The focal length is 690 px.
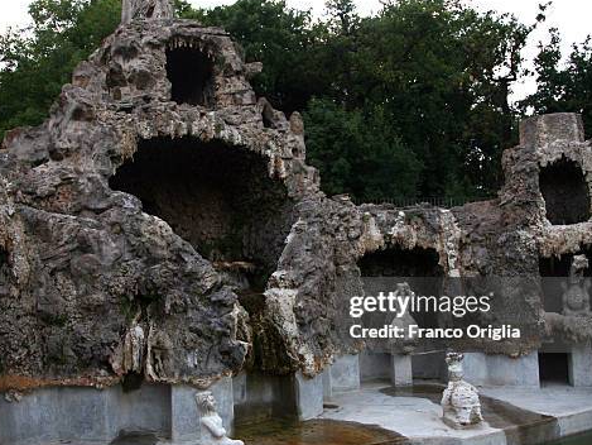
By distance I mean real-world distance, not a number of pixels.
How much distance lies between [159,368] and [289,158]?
7703mm

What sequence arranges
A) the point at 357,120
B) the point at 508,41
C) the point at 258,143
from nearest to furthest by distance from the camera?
1. the point at 258,143
2. the point at 357,120
3. the point at 508,41

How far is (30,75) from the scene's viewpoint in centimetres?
2854

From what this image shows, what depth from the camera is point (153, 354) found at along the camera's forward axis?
11.4 meters

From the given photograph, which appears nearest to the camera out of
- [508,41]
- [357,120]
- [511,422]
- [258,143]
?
[511,422]

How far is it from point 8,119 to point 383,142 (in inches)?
608

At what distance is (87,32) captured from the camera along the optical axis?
1186 inches

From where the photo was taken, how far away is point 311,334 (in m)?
13.9

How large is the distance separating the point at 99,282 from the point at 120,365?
144 cm

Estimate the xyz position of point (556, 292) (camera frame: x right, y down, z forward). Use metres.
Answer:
(6.47, 1.75, 17.56)

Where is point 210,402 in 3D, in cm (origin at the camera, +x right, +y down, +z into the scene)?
(-106, 221, 847)

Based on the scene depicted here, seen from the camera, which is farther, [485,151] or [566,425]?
[485,151]

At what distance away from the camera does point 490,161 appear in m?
32.6

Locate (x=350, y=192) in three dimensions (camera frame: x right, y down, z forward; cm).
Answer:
(216, -118, 2773)

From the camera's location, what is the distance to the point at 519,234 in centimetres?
1723

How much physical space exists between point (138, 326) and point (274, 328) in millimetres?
2990

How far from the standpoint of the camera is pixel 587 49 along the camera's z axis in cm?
3186

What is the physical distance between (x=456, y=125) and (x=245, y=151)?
57.1 feet

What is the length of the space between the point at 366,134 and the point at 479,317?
11538 mm

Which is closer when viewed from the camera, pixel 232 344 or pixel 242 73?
pixel 232 344

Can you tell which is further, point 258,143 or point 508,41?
point 508,41

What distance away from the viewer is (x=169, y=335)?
11471mm

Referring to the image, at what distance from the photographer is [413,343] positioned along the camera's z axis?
16.9 meters
